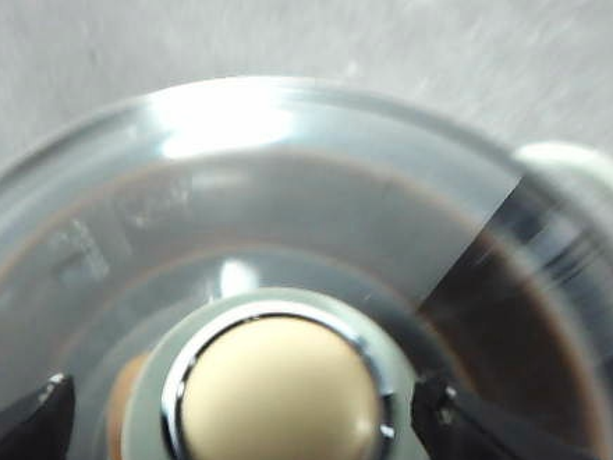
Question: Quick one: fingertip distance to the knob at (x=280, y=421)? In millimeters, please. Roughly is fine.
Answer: 11 millimeters

